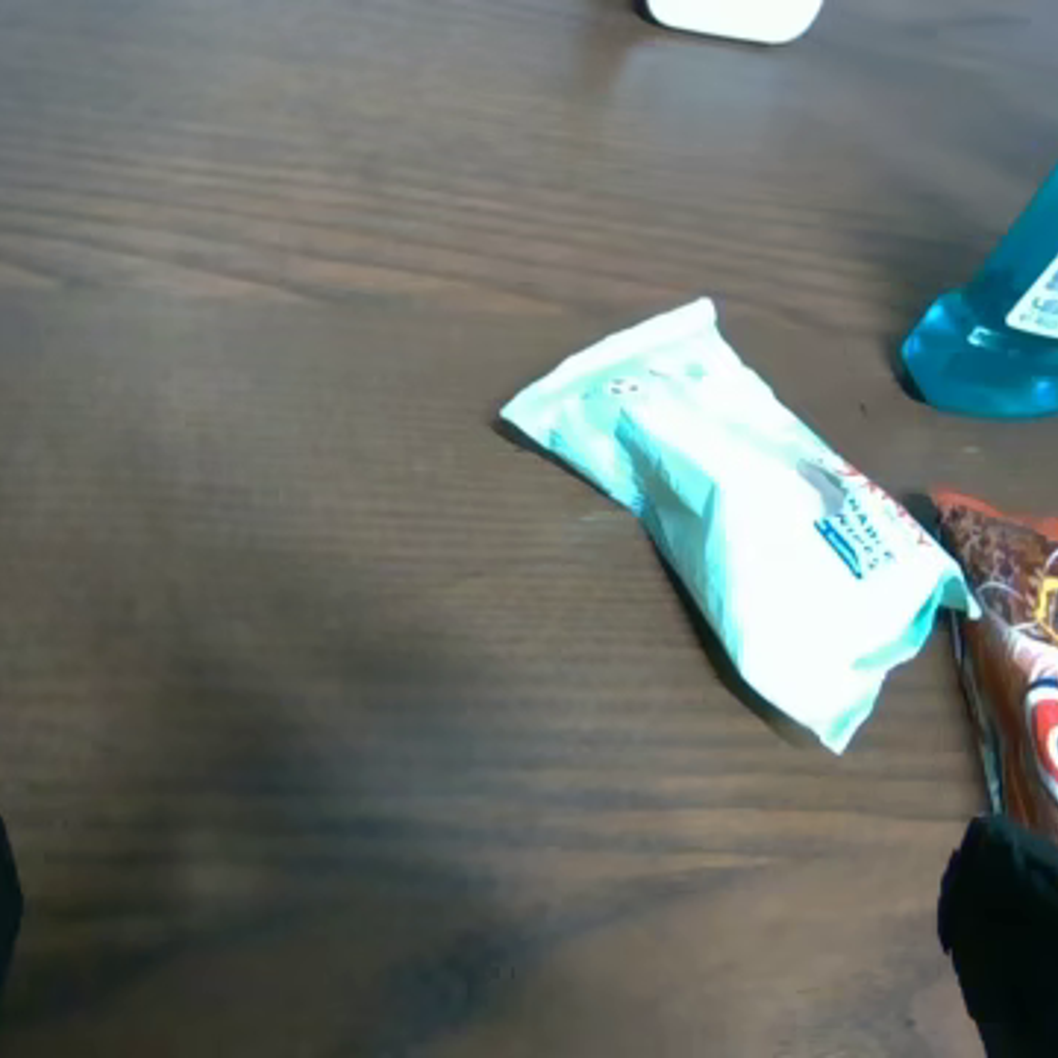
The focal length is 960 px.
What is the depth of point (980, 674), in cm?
24.8
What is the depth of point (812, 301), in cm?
34.6
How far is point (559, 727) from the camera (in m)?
0.227
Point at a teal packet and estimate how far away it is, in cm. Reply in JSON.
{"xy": [815, 571], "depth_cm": 22.9}
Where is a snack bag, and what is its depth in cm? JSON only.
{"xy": [1033, 559], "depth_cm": 25.3}
